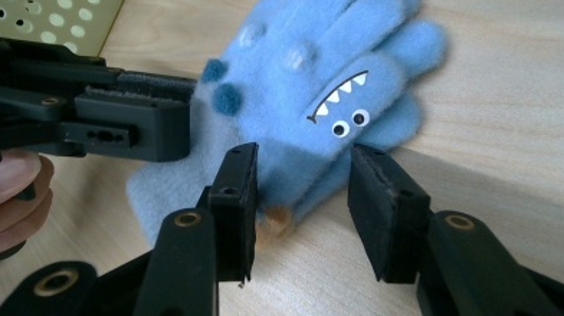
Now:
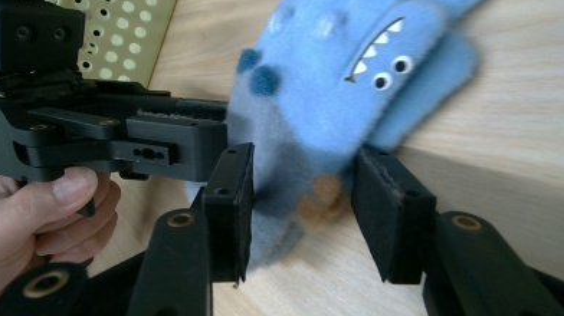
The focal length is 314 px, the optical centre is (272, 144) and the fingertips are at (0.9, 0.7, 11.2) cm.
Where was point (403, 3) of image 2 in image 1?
[370, 56]
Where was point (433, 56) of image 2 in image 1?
[387, 113]
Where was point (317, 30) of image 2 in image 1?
[287, 60]
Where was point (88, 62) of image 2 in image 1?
[24, 21]
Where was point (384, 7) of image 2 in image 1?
[353, 55]
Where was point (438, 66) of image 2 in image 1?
[389, 121]
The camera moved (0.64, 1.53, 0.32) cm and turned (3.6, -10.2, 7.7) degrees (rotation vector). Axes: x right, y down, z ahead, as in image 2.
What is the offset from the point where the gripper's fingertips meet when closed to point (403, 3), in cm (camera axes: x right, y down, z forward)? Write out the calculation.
In image 1: (370, 56)
Lens distortion: small
Corrected for the turn = (370, 56) rotated by (-3.6, 10.2, -7.7) degrees = (421, 55)
Shift in y = 55 - 3 = 52 px
Pixels from centre = 55 - 144 = -89 px
Depth = (focal length * move down - pixels from centre * move ahead) / shift = (314 * 1.53 - (-89) * 0.32) / 52 = (480.42 - (-28.48)) / 52 = 508.9 / 52 = 9.8 cm
Right of the camera = (x - centre x) * depth / focal length = (403 - 272) * 9.8 / 314 = 4.1 cm
Down from the camera = (y - centre y) * depth / focal length = (3 - 144) * 9.8 / 314 = -4.4 cm
Offset = (right, down, depth) - fingertips = (4.1, -4.4, 9.8) - (0.9, 0.7, 11.2) = (3.2, -5.1, -1.4) cm
Would the fingertips close on that exact spot? no
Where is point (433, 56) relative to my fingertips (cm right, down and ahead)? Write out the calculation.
In image 1: (387, 113)
Lens distortion: small
Corrected for the turn = (387, 113) rotated by (-3.6, 10.2, -7.7) degrees = (450, 111)
Shift in y = 111 - 56 = 55 px
Pixels from centre = 111 - 144 = -33 px
Depth = (focal length * move down - pixels from centre * move ahead) / shift = (314 * 1.53 - (-33) * 0.32) / 55 = (480.42 - (-10.56)) / 55 = 490.98 / 55 = 8.9 cm
Right of the camera = (x - centre x) * depth / focal length = (433 - 272) * 8.9 / 314 = 4.6 cm
Down from the camera = (y - centre y) * depth / focal length = (56 - 144) * 8.9 / 314 = -2.5 cm
Offset = (right, down, depth) - fingertips = (4.6, -2.5, 8.9) - (0.9, 0.7, 11.2) = (3.7, -3.2, -2.3) cm
Would the fingertips close on that exact spot? no
